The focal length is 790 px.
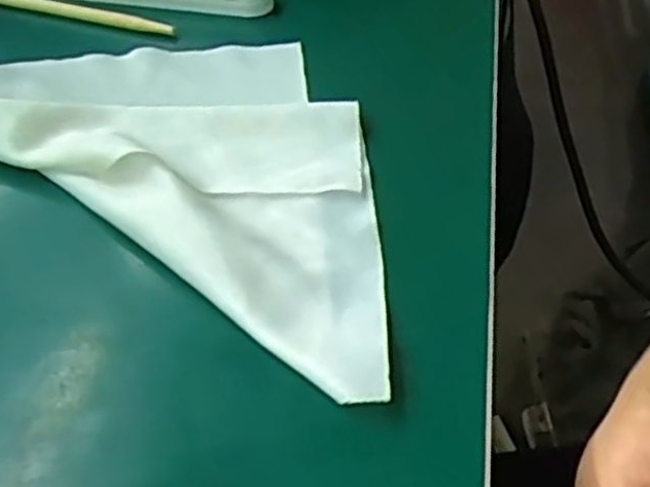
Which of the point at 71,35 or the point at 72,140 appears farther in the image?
the point at 71,35

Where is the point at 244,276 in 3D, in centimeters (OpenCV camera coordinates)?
(-2.1, 0.9, 20.3)

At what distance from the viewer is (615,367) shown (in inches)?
41.60

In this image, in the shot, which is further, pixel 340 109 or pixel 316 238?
pixel 340 109

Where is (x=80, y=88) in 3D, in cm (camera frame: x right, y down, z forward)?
(-9.0, -5.7, 29.1)

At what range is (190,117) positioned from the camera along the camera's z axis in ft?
0.852

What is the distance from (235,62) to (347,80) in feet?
0.461

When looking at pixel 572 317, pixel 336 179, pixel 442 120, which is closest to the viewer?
pixel 336 179

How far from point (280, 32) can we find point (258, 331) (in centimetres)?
19.1

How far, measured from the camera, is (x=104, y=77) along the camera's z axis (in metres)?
0.297

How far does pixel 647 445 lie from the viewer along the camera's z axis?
0.607ft

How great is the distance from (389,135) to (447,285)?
0.295 m

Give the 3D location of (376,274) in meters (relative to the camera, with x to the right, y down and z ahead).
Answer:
(0.014, 0.008, 0.209)

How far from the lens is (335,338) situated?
19.1 centimetres

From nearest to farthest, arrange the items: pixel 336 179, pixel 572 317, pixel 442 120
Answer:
pixel 336 179 → pixel 442 120 → pixel 572 317

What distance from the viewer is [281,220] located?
0.226 m

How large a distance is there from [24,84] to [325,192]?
13.0 cm

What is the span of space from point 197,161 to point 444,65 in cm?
27.0

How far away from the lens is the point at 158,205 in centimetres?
22.3

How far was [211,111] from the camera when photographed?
0.859 ft

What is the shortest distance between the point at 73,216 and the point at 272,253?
6.8 cm

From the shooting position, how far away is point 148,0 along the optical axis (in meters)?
0.335
